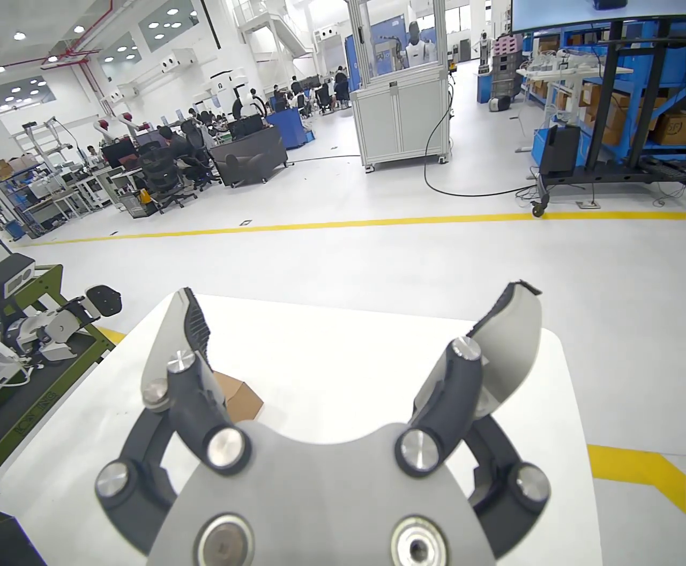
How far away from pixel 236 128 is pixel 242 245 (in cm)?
225.8

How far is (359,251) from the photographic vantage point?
6.154 feet

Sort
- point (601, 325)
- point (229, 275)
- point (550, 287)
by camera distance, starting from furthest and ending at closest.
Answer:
point (229, 275) → point (550, 287) → point (601, 325)

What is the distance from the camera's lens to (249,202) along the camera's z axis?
3388 mm

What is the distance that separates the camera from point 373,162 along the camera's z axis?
3037 mm

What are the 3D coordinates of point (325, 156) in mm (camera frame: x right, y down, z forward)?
(-87, -1887, 4170)

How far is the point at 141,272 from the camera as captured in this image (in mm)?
2543

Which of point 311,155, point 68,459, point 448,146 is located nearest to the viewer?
point 68,459

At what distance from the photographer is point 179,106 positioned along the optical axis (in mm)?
5778

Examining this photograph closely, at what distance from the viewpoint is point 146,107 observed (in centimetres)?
583.7

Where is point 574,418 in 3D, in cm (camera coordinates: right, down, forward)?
(34.0, 20.1, 31.7)

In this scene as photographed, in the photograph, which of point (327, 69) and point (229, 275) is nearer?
point (229, 275)

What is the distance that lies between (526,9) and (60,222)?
275.96 inches

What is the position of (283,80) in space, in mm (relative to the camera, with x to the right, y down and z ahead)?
(-1071, -4499, 5846)

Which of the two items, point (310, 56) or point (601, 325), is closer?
point (601, 325)

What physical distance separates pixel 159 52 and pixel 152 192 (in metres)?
4.00

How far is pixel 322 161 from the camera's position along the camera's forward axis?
159.14 inches

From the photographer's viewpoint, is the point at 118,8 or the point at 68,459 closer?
the point at 68,459

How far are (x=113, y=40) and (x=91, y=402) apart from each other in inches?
330.21

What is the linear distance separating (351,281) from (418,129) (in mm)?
2080

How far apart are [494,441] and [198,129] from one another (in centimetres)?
486.3

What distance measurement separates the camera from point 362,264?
1746mm

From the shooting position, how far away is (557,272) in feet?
4.11
